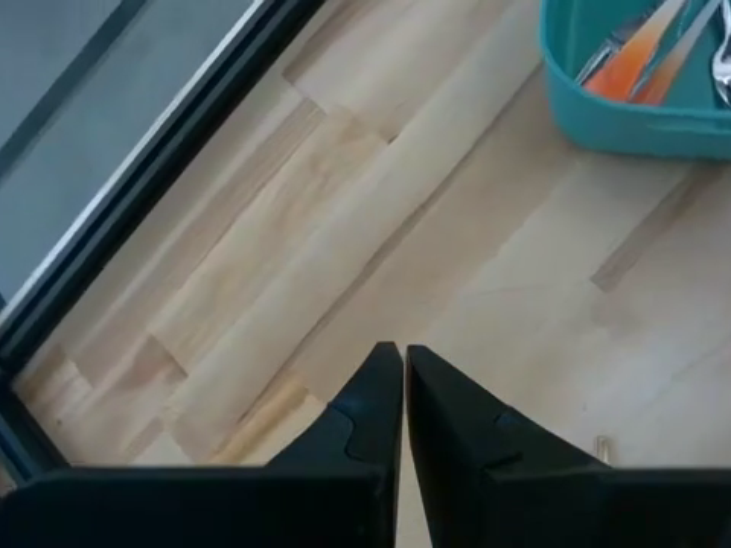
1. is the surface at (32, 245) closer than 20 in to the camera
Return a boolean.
false
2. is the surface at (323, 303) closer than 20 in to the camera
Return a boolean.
true
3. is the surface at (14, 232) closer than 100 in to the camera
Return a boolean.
true
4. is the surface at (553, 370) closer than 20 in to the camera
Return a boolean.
true
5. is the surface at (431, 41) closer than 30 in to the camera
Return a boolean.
true
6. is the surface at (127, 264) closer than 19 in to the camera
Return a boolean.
true
